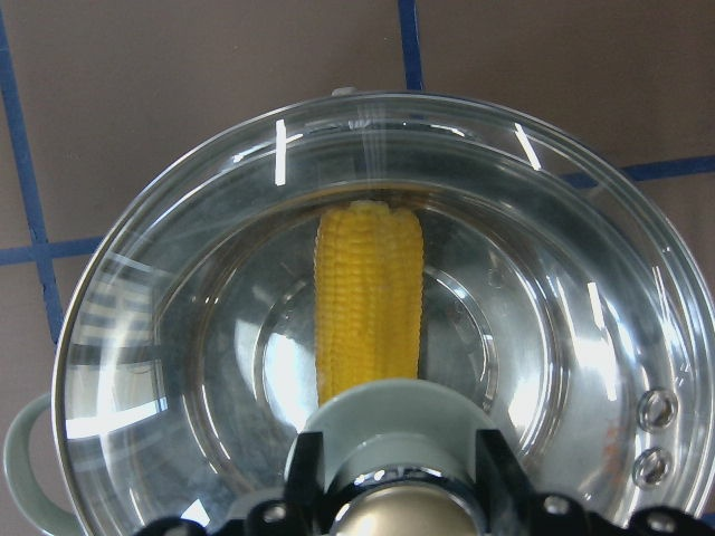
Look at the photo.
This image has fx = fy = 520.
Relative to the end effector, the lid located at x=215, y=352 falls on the left.
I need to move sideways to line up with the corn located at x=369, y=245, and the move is 0.8 centimetres to the left.
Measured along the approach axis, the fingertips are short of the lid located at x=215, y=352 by 10.6 centimetres.
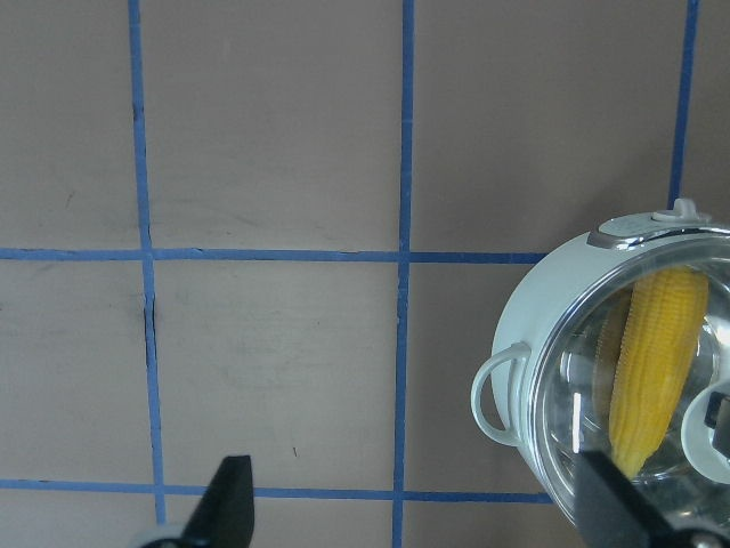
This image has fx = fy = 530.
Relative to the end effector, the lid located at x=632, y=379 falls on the right.
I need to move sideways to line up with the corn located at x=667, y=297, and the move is 21.0 centimetres to the right.
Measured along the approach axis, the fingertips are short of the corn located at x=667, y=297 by 23.3 centimetres.
